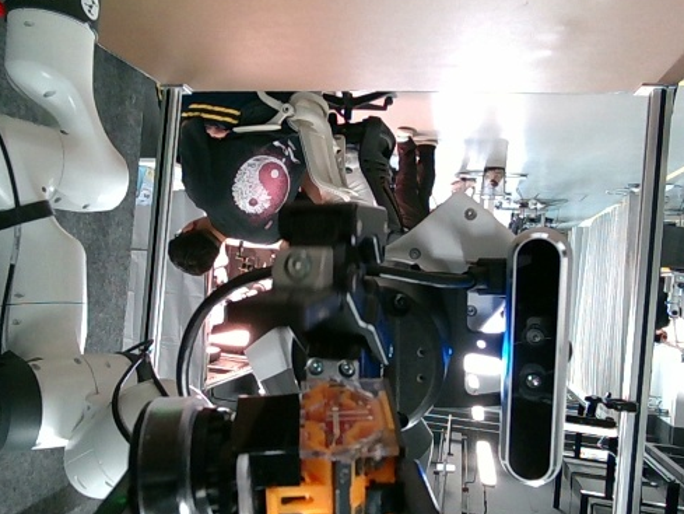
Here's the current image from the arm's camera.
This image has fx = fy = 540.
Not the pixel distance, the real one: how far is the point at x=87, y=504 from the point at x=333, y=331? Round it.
around 54 inches
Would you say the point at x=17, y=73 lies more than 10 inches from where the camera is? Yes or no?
yes
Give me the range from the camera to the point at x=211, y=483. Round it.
around 5 inches
